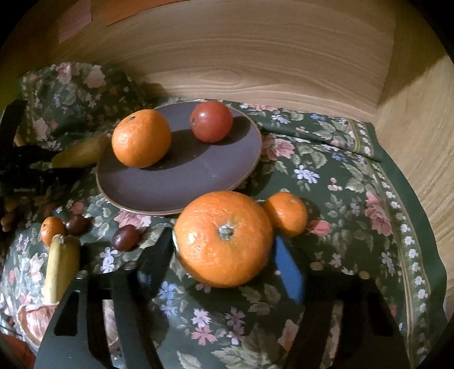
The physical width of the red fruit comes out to 0.048 m.
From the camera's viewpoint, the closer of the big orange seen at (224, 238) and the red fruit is the big orange.
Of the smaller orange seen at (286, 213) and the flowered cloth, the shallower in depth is the smaller orange.
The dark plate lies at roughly 0.166 m from the camera.
